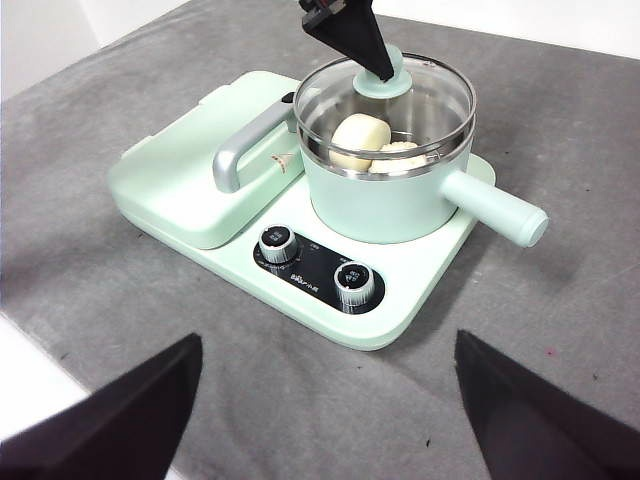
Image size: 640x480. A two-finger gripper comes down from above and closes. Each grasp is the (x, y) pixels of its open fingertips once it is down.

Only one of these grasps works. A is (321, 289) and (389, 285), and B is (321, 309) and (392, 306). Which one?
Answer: A

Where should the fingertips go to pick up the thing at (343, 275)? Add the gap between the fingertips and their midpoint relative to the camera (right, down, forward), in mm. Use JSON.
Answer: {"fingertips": [[322, 290], [387, 284]], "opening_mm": 55, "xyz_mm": [23, 42, 381]}

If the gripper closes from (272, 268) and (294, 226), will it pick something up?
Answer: No

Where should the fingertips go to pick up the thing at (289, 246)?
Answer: [[262, 225], [291, 277]]

